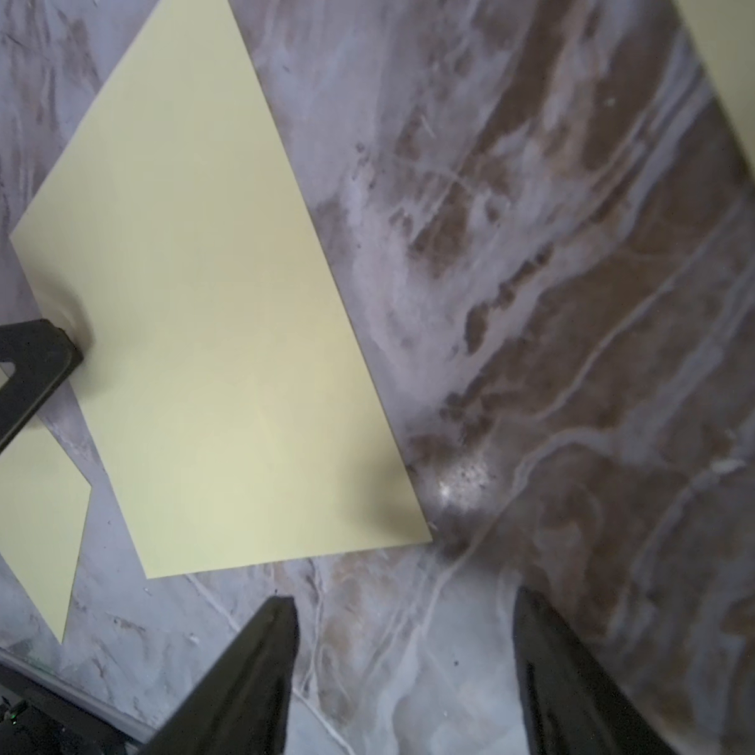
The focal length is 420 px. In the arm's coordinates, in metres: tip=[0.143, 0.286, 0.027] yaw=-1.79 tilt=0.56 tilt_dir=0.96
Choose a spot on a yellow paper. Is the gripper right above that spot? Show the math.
Yellow paper: pixel (233, 407)
Spot straight below the gripper: (438, 575)
Gap right in the picture ≈ -0.069 m
Gap up in the picture ≈ 0.031 m
Picture right, in the arm's axes = (cos(yaw), sin(yaw)) = (cos(-1.79), sin(-1.79)) = (-0.217, -0.976)
Picture up, in the arm's axes = (-sin(yaw), cos(yaw)) = (0.976, -0.217)
Move = gap right × picture right + gap up × picture up = -0.069 × (-0.217, -0.976) + 0.031 × (0.976, -0.217) = (0.045, 0.061) m
Goal = tip + move = (0.143, 0.286) + (0.045, 0.061) = (0.188, 0.347) m
Distance to move = √(0.045² + 0.061²) = 0.076 m
Lined up (within 0.02 m)? 0.076 ≥ 0.02, so no
